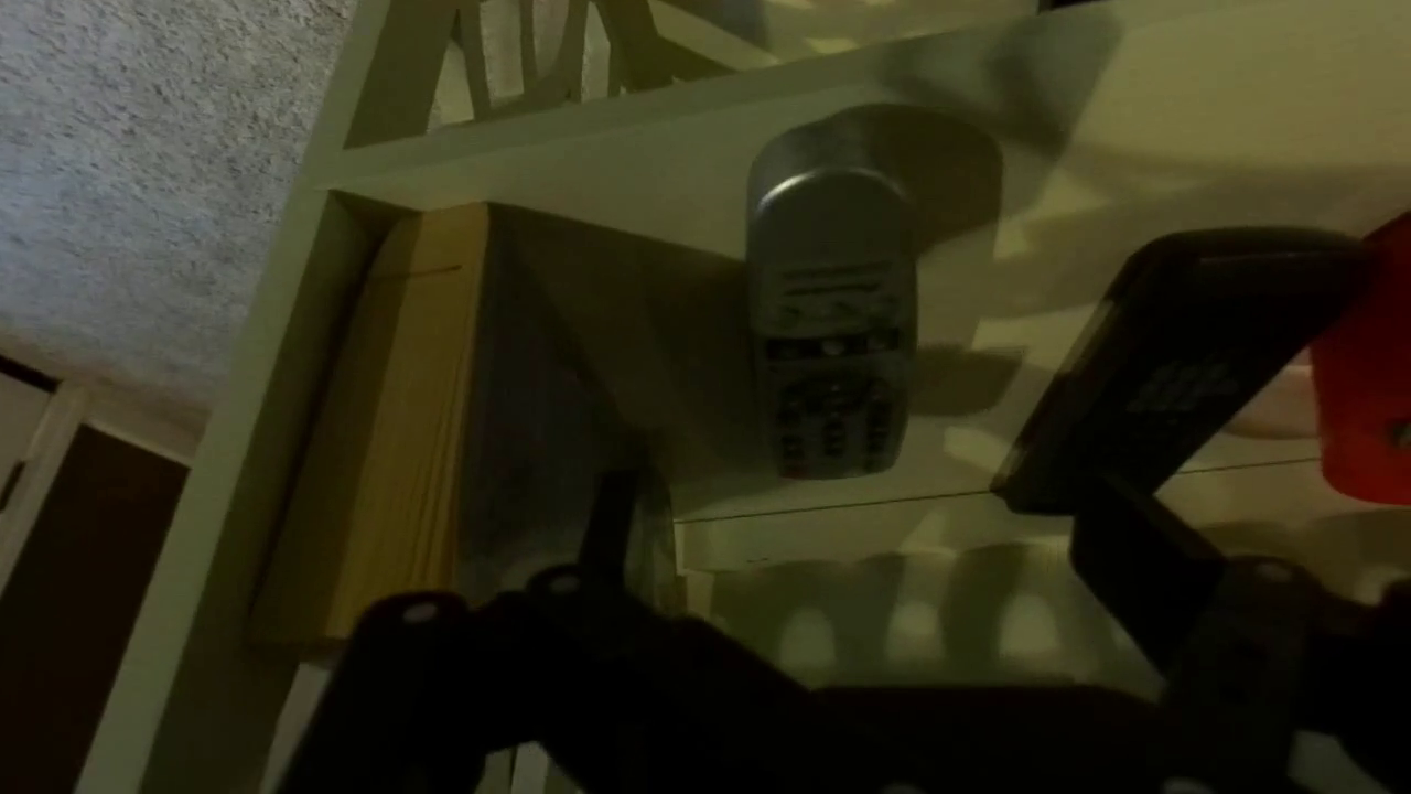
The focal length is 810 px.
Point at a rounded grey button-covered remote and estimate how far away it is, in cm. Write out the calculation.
Position in the image: (831, 302)
Endpoints: (749, 299), (916, 299)
Size in the image = 916 - 749 = 167 px
Actual size ≈ 4.1 cm
Distance from the camera = focal length * actual size / size in the image = 810 * 4.1 / 167 = 19.9 cm
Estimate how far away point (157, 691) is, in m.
0.137
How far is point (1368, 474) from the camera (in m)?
0.227
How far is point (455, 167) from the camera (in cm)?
19.2
